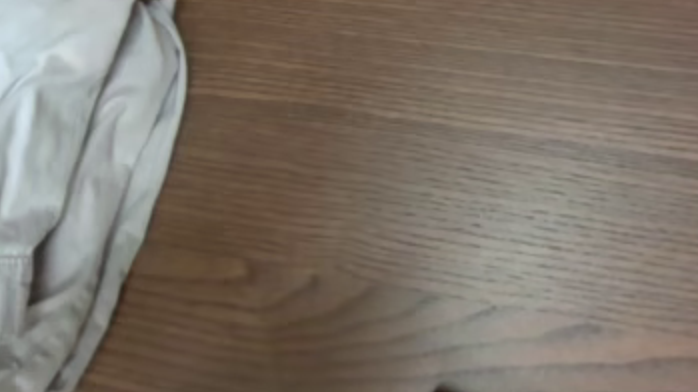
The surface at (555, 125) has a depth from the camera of 13.9 inches.
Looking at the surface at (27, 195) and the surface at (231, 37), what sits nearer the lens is the surface at (27, 195).
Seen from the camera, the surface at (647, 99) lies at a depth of 13.9 inches.
